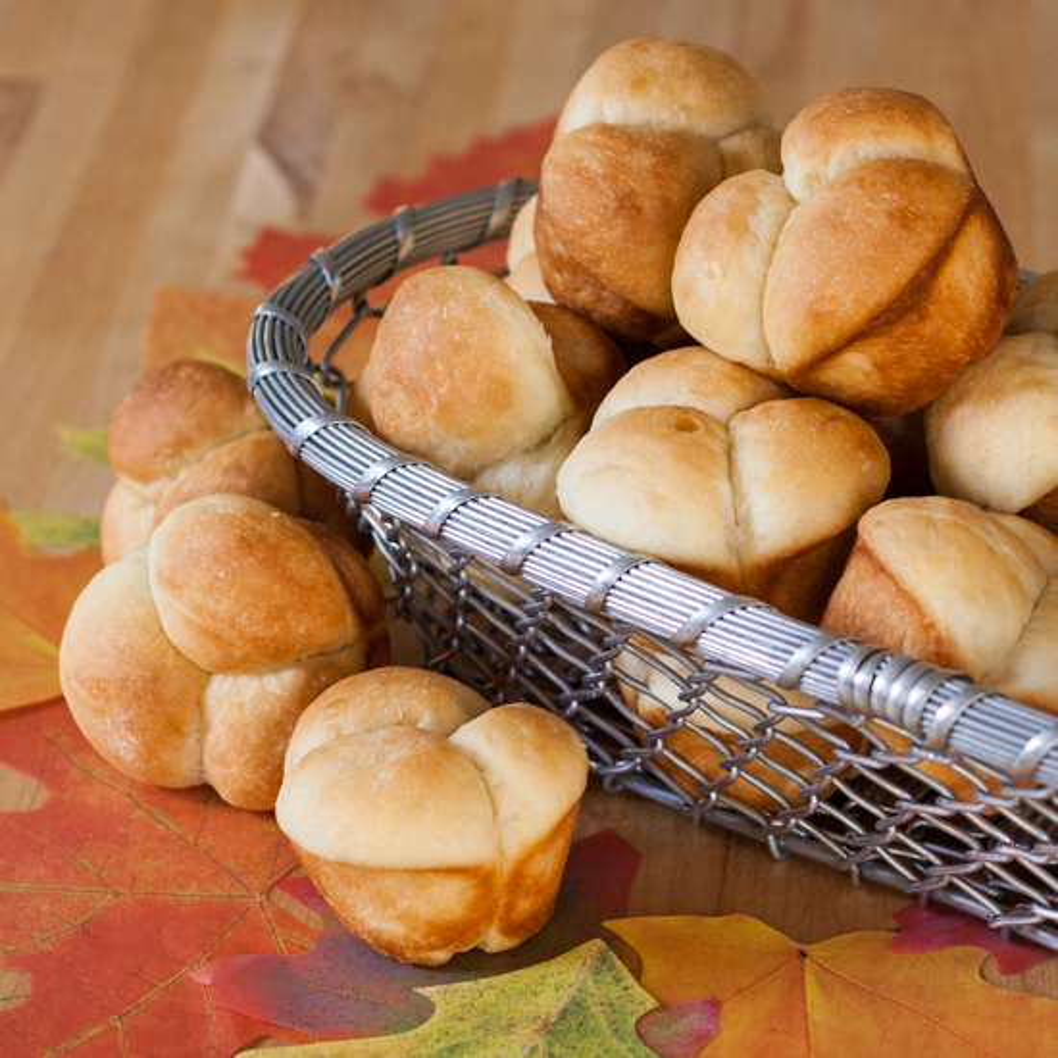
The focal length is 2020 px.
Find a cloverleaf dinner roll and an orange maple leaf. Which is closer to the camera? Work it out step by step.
Cloverleaf dinner roll: pixel (851, 258), depth ≈ 39.8 cm
Orange maple leaf: pixel (227, 331), depth ≈ 59.6 cm
Comparison: 39.8 < 59.6
Closer to the camera: cloverleaf dinner roll
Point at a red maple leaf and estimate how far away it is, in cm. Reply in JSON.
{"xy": [387, 982], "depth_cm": 40.0}
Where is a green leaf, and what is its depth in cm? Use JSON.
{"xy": [56, 529], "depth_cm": 52.3}
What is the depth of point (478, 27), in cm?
77.3
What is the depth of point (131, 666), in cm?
42.3
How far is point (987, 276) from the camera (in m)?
0.41
